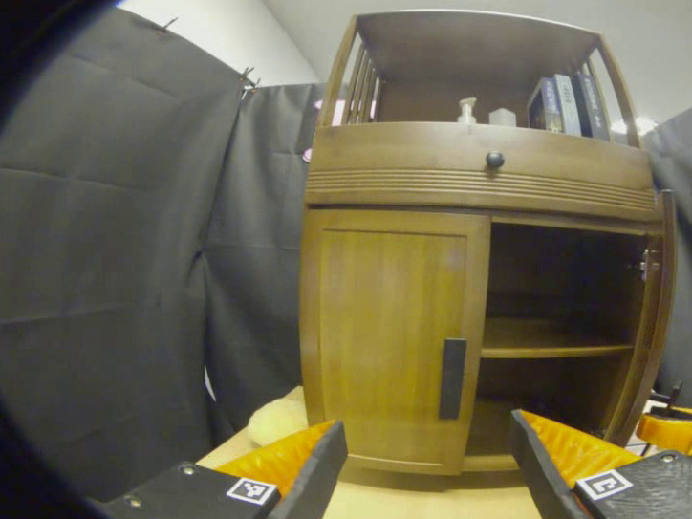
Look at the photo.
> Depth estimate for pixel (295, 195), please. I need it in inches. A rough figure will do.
48 in
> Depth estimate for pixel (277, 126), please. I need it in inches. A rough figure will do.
51 in
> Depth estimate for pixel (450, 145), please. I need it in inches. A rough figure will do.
17 in
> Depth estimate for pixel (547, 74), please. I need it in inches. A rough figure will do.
23 in
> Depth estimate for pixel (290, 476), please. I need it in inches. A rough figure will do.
4 in
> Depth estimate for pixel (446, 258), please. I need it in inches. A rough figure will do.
17 in
